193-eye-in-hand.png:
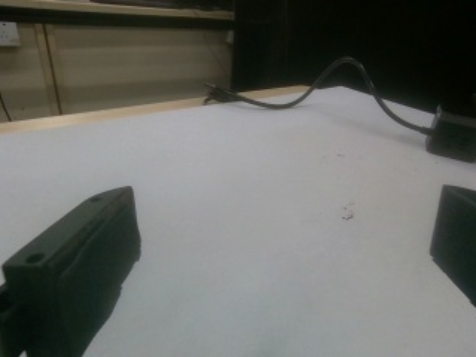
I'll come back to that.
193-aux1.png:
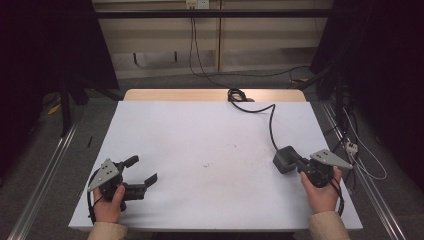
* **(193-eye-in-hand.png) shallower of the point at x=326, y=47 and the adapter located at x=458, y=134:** The adapter located at x=458, y=134.
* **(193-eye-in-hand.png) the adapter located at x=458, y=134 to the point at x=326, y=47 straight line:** 30.0 inches.
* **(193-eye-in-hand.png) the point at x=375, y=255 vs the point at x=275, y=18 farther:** The point at x=275, y=18.
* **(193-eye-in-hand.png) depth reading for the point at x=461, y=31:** 27.1 inches.
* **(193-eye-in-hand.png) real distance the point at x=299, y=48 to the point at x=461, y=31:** 22.8 inches.
